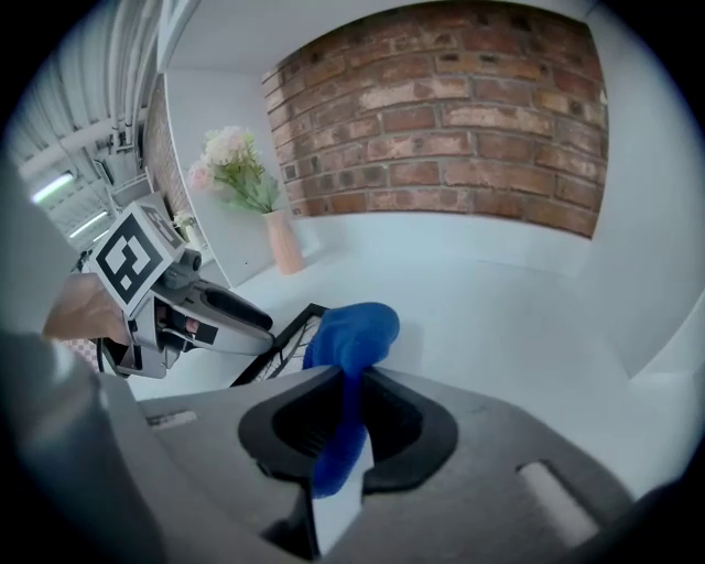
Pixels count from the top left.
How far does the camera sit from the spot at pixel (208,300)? ~161 millimetres.
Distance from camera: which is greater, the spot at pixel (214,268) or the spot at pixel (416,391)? The spot at pixel (214,268).
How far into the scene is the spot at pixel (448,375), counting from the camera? ~130 millimetres.
